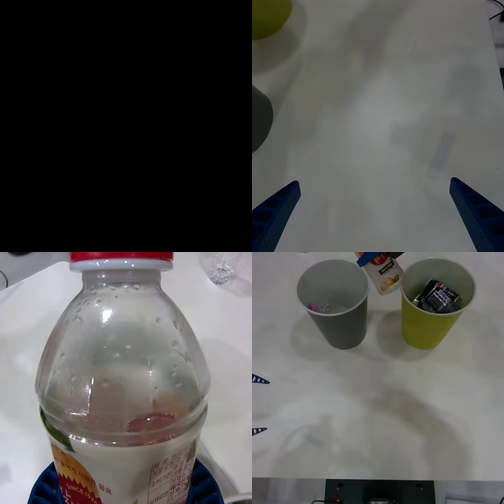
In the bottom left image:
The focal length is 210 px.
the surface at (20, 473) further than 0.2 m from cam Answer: Yes
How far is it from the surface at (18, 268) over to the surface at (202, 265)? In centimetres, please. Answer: 181.7 cm
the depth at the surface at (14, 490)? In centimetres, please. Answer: 44.2 cm
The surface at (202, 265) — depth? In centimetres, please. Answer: 66.4 cm
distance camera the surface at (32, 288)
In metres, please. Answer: 0.693 m
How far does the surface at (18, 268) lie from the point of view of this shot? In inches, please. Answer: 73.7 in
